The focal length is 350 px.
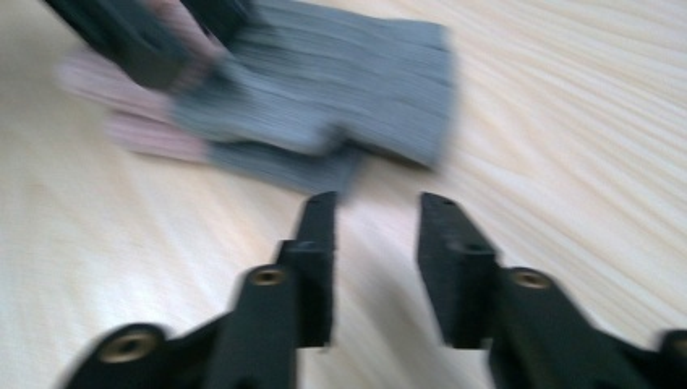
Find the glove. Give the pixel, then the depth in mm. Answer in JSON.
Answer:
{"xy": [349, 89], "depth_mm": 158}

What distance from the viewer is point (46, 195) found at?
0.158m

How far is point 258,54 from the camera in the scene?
16.1cm

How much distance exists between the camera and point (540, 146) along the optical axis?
0.508ft

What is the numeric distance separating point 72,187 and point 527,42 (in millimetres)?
238

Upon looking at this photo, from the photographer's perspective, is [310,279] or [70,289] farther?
[70,289]

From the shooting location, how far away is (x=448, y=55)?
180mm

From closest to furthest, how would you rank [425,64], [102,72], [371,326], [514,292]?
1. [514,292]
2. [371,326]
3. [102,72]
4. [425,64]

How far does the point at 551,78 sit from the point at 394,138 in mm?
93

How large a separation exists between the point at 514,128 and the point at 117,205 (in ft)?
0.592

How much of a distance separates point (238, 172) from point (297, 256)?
97 mm

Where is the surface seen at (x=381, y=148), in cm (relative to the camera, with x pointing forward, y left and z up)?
(14.9, -1.6, 1.9)

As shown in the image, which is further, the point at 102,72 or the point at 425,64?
the point at 425,64

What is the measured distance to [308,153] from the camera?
141mm

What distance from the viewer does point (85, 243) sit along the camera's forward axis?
144 millimetres

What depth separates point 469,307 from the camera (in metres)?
0.074

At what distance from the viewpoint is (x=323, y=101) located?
0.502 feet

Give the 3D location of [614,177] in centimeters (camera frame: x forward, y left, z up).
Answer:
(14.5, -11.3, 0.7)
